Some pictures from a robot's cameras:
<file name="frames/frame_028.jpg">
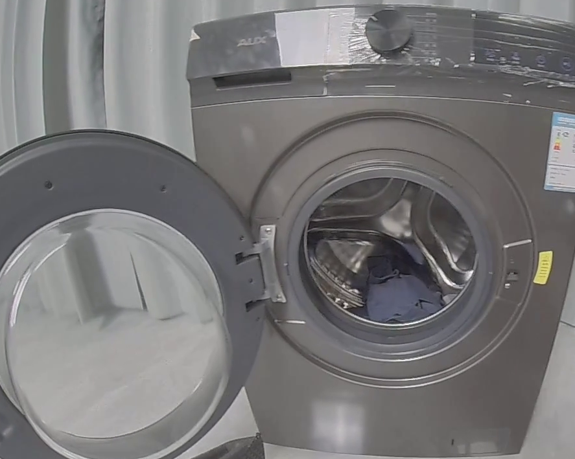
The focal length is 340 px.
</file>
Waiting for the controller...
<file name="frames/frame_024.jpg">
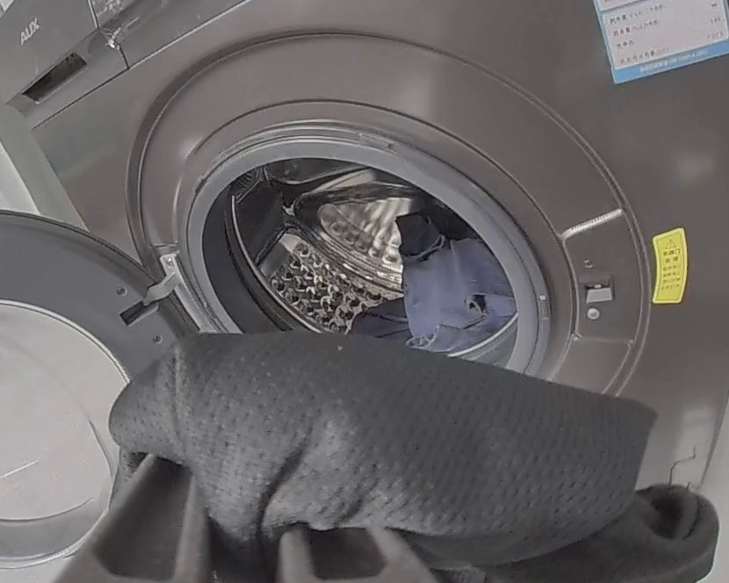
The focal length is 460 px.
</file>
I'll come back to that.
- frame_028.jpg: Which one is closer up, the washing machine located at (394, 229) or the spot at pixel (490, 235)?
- Measured from the camera, the closer of the washing machine located at (394, 229) and the spot at pixel (490, 235) is the spot at pixel (490, 235).
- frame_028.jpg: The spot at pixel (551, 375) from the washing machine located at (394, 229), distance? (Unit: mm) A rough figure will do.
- From the spot at pixel (551, 375) to the washing machine located at (394, 229) it is 656mm.
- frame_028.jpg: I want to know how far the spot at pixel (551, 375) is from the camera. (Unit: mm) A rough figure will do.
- The camera sees the spot at pixel (551, 375) at a depth of 706mm.
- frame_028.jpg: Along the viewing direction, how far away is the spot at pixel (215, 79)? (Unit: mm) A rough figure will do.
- The spot at pixel (215, 79) sits 494mm from the camera.
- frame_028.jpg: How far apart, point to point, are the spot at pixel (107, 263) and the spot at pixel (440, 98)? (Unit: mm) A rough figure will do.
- As the crow flies, the spot at pixel (107, 263) to the spot at pixel (440, 98) is 1336mm.
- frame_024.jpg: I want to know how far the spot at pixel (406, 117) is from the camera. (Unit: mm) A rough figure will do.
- The camera sees the spot at pixel (406, 117) at a depth of 270mm.
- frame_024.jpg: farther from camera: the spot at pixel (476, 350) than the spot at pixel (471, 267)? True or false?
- false
